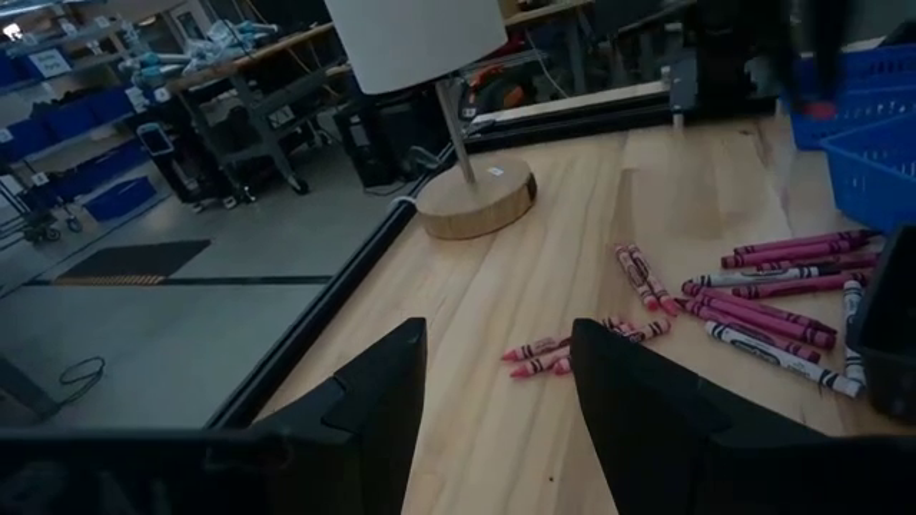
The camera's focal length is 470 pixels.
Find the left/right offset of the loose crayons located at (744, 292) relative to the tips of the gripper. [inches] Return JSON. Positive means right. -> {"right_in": 7.2}
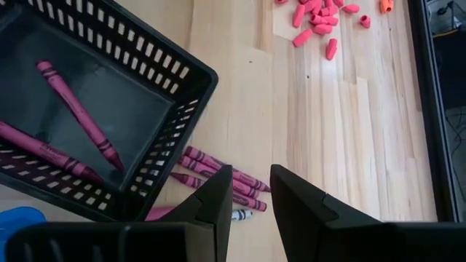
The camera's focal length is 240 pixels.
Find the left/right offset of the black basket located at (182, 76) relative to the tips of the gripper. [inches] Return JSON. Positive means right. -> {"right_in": -1.9}
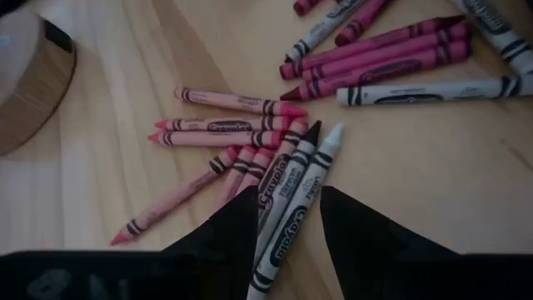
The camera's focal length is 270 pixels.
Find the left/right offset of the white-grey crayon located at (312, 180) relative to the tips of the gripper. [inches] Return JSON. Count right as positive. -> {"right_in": 0.4}
